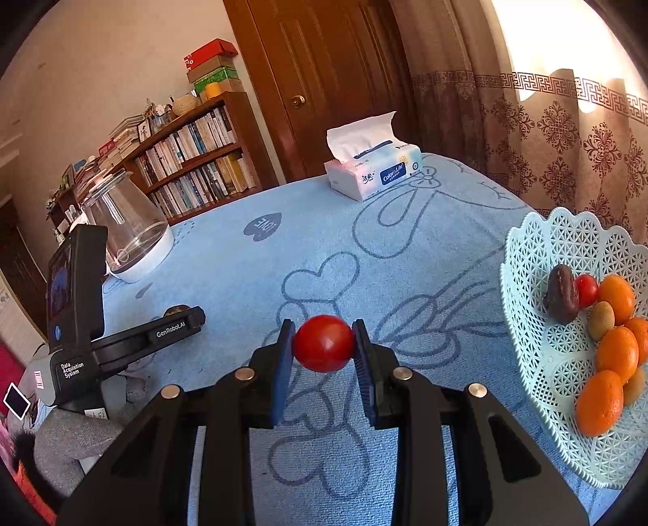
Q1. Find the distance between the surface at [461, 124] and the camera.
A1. 71.5 cm

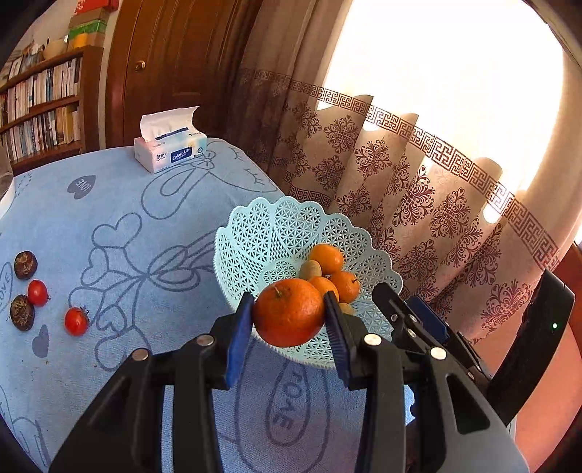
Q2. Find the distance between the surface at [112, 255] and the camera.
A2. 20.3 cm

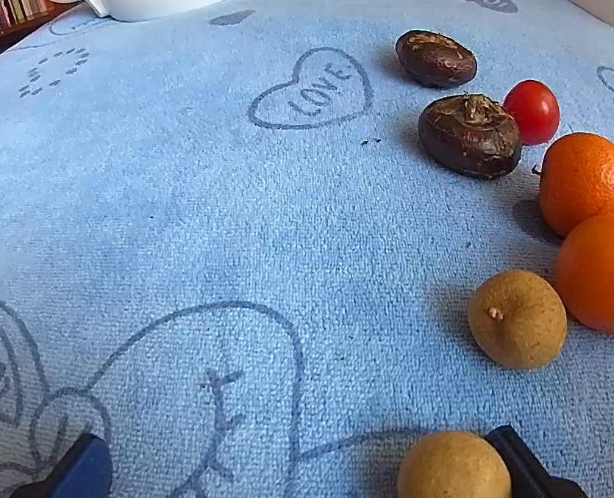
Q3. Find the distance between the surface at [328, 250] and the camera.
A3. 14.8 cm

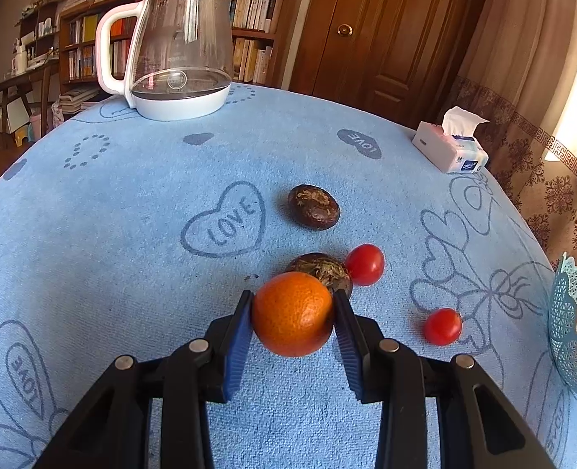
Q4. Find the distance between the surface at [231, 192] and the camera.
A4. 20.9 cm

